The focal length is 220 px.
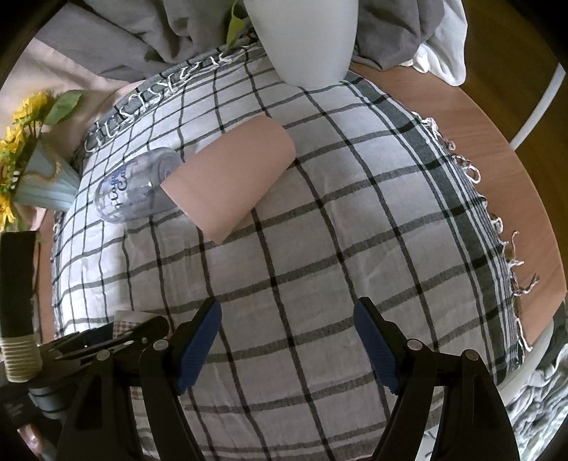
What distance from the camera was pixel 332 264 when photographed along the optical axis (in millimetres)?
178

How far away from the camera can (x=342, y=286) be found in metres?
0.171

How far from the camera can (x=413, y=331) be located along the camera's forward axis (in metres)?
0.149

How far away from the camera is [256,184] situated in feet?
0.549

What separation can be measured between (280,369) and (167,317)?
0.403 feet

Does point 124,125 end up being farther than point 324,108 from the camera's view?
Yes

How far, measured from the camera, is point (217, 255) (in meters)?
0.198

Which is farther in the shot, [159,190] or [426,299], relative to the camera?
[159,190]

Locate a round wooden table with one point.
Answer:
(497, 142)

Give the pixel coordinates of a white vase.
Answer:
[305, 39]

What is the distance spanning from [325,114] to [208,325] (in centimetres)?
24.8

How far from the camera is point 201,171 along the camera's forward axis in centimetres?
14.7

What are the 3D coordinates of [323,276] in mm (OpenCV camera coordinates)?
(30, 27, 176)

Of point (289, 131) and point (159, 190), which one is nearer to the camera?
point (159, 190)

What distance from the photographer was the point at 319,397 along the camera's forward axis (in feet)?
0.483

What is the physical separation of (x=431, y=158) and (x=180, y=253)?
11.21 inches

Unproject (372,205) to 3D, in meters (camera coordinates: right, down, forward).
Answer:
(0.078, -0.035, 0.186)

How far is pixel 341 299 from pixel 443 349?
0.359ft

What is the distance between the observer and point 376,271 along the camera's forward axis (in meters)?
0.170
